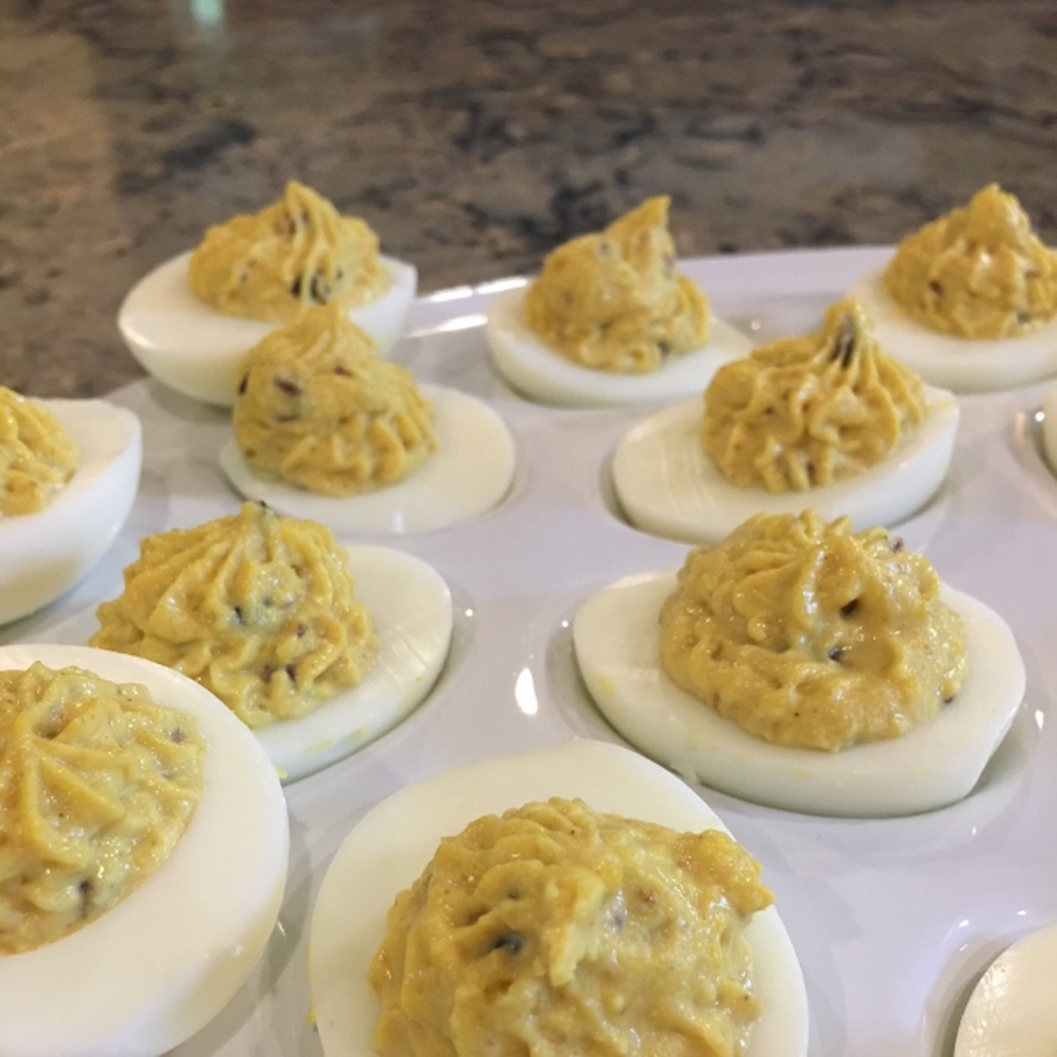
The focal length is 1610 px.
the depth at the egg white half at pixel (777, 767) in mm? Number only.
189

From the camera, how far is the swirled filling peak at pixel (813, 631) in mm? Number only.
194

In this picture, how far from the camera is the deviled egg at pixel (809, 673) in mm? Number only.
191

Measure the egg white half at pixel (777, 767) for me, longest side. I need it in mm. Number only.
50

The deviled egg at pixel (809, 673): how long in mm? Number only.
54

Hey, how wide's the deviled egg at pixel (809, 673) in mm? Number only.
34

How wide is the swirled filling peak at pixel (813, 631), so I know how far to open the claw in mm? Number only.
37

